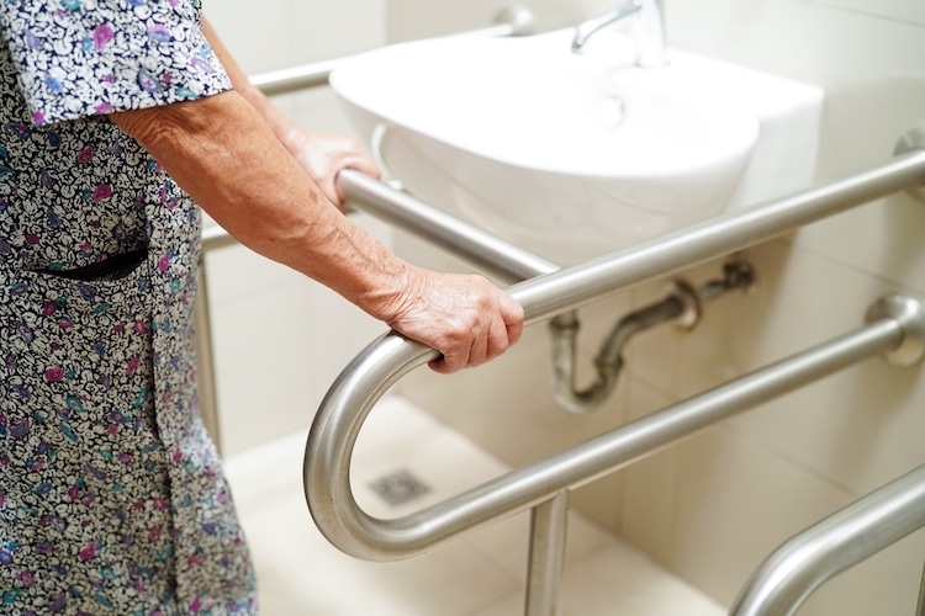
- Quick check: how far is the vertical support post seen at (x=206, y=359) from the horizontal grab bar seen at (x=323, y=68)? Reply in plain English.
- It's about 0.38 metres.
- Determine the distance from the square drain cover seen at (x=400, y=488) to the sink basin seen at (x=560, y=137). Reply in plain English.
- ~0.71 metres
- camera to the horizontal grab bar seen at (x=323, y=68) distance pls
Reply in plain English.
- Around 2.06 metres.
- Depth reading at the square drain cover seen at (x=400, y=488)? Reply in plain English.
- That's 2.53 metres.
- How far back from the lens is the sink basin seen at (x=560, y=137)? Reply in plain English.
- Around 2.04 metres.
- How much distance separates the camera from the vertical support post seen at (x=206, y=359)? Reply in plain English.
- Around 2.04 metres.
- Where along the depth axis is the spot at pixel (x=908, y=291), counting from the camera? Reply in plain English.
- Close to 1.93 metres.
- I'd like the distance from the camera to the spot at pixel (x=382, y=24). Reply in plain English.
- I'd say 2.54 metres.
